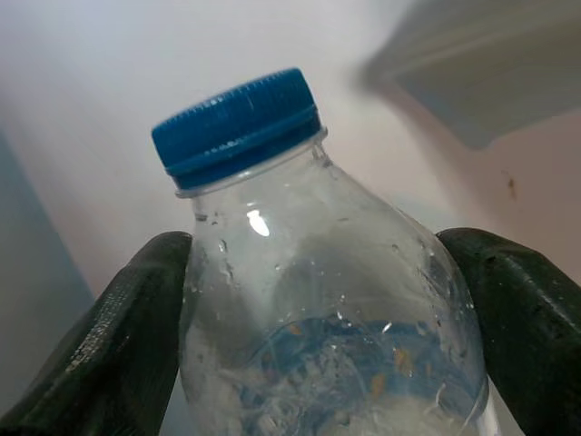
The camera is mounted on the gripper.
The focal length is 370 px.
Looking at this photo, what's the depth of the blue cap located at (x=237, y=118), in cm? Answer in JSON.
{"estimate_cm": 6.1}
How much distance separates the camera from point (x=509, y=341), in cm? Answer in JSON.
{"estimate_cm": 6.9}
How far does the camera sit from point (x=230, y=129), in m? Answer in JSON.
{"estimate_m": 0.061}
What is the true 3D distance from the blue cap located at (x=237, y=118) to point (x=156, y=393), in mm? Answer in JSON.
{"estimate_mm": 57}
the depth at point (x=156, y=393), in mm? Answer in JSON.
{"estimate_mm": 75}
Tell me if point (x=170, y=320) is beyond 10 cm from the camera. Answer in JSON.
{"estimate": false}
